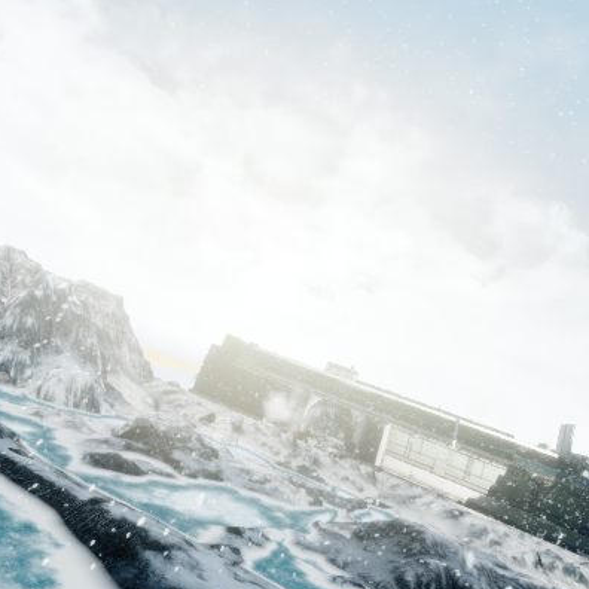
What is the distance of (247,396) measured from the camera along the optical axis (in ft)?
114

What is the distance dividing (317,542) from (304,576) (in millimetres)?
2706

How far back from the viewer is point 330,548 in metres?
15.7

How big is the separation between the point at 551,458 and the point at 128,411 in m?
25.7

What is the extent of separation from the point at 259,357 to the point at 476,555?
19.8 meters

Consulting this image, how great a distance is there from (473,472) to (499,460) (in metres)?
1.76

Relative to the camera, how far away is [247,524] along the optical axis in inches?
644

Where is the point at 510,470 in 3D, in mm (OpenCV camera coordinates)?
(12627, 10238, 29511)

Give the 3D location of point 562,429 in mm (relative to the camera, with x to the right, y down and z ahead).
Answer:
(19544, 9720, 36601)

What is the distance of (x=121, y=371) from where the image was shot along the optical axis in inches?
1178

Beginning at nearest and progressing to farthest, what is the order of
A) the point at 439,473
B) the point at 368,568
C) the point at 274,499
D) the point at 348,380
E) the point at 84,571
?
the point at 84,571
the point at 368,568
the point at 274,499
the point at 439,473
the point at 348,380

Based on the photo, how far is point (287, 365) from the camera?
122 feet

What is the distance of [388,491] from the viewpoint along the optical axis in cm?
2808

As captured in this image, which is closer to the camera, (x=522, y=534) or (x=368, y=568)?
(x=368, y=568)

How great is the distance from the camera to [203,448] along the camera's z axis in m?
22.0

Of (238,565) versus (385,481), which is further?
(385,481)

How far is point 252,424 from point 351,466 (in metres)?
6.35

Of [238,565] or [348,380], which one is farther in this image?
[348,380]

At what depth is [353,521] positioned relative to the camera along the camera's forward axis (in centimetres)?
2024

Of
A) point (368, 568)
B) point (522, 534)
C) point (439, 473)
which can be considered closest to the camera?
point (368, 568)

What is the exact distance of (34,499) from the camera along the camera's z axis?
11.5m

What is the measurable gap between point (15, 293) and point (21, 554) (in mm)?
21828

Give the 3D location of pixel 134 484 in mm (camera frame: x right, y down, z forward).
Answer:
(-5074, 5936, 15495)
